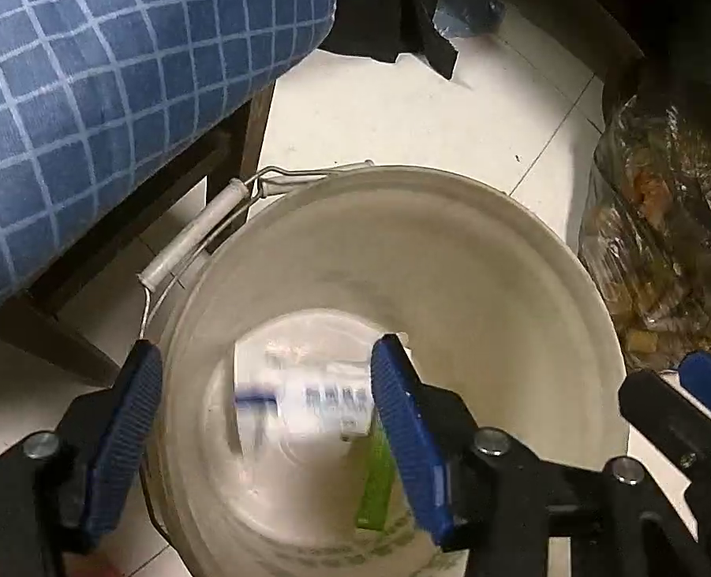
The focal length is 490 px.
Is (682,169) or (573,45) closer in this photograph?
(682,169)

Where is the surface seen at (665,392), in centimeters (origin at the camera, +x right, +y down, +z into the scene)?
(10.3, 3.6, 13.3)

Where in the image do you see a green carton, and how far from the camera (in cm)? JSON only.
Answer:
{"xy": [375, 490], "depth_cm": 38.0}

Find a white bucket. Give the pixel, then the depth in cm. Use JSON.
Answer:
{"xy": [540, 282], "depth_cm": 28.4}

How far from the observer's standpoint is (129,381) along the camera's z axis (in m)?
0.09

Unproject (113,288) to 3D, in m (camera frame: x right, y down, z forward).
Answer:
(-0.263, 0.005, 0.483)

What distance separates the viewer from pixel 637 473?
0.07 meters

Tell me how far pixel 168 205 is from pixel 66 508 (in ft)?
0.88

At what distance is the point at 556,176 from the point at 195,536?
2.613 ft

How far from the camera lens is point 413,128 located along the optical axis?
2.348 ft

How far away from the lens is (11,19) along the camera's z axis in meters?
0.08

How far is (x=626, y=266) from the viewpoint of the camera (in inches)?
25.27

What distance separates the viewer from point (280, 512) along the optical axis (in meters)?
0.36

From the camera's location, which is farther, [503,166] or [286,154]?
[503,166]

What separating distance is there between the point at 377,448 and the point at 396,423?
30.7 centimetres

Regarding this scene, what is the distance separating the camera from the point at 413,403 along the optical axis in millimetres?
95

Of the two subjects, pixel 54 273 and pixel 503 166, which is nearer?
pixel 54 273

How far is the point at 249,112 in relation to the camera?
29.0 cm

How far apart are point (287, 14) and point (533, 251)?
194mm

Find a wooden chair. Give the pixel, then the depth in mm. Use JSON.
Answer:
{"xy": [75, 282], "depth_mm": 260}
